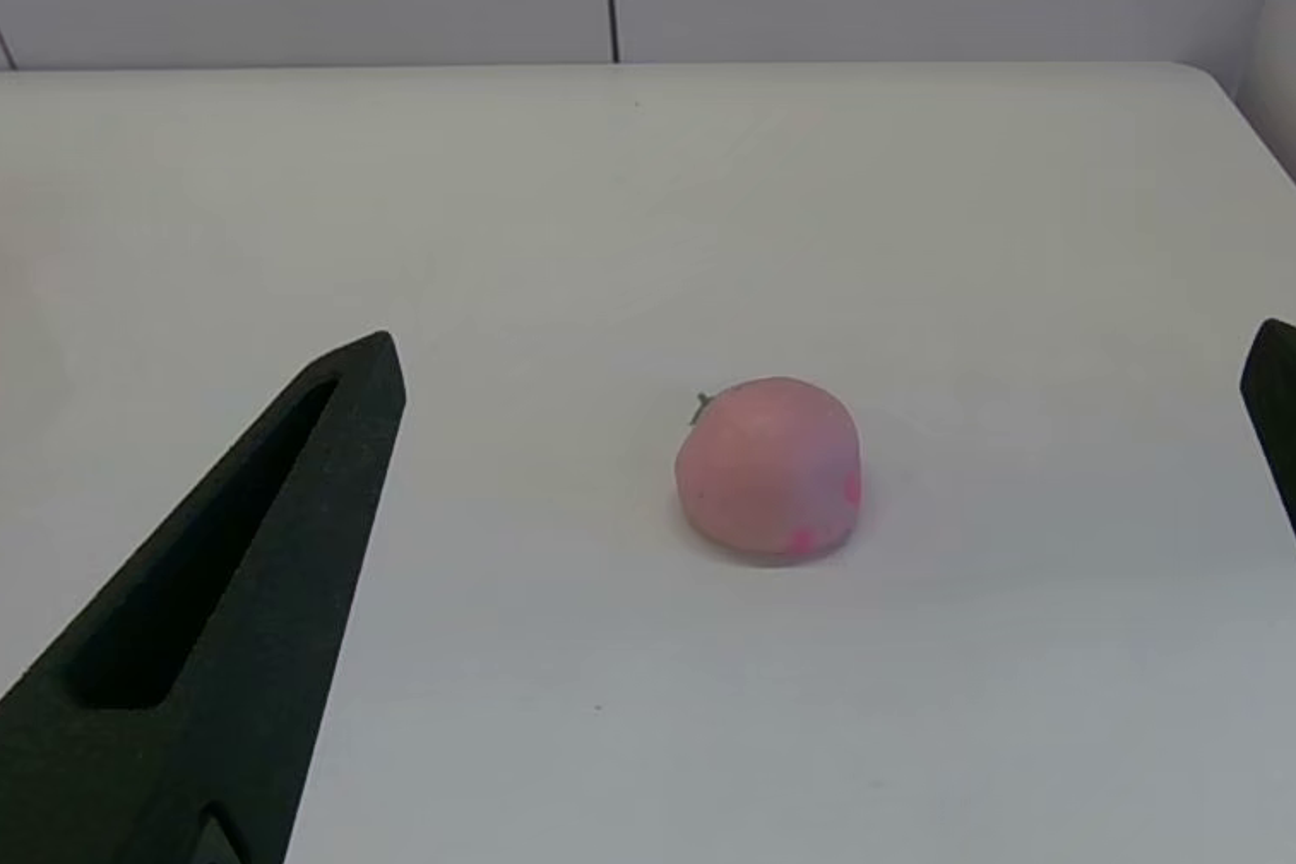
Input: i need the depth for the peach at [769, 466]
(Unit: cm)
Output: Roughly 34 centimetres.
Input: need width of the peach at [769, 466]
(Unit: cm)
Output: Probably around 6 centimetres.
